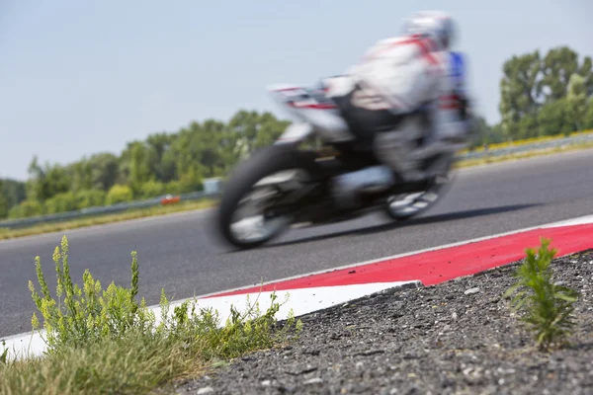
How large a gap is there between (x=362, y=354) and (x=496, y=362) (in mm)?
532

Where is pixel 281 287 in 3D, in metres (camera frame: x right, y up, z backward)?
(-0.09, -0.53, -4.42)

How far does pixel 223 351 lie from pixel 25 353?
1.11 m

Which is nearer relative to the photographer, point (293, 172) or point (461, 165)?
point (293, 172)

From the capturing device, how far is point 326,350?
9.12 feet

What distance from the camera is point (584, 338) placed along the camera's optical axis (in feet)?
7.74

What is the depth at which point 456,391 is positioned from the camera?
79.4 inches

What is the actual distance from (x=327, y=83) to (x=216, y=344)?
151 inches

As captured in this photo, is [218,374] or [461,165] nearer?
[218,374]

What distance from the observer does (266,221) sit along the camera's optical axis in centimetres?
624

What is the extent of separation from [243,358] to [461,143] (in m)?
4.41

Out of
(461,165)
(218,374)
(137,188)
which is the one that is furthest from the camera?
(137,188)

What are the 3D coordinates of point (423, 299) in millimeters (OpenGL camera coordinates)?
(586, -472, -3486)

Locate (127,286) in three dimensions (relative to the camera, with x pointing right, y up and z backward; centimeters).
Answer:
(-122, -64, -545)

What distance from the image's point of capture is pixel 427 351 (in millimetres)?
2500

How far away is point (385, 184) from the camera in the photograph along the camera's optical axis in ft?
21.4

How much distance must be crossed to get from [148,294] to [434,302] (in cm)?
218

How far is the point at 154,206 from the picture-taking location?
16.8m

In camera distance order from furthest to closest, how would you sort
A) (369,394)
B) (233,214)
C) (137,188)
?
(137,188) → (233,214) → (369,394)

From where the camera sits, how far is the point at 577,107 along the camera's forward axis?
213 feet

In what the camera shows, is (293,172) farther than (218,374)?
Yes

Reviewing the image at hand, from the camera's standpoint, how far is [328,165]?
6.22 metres

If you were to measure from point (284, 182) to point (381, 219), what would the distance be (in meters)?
1.96
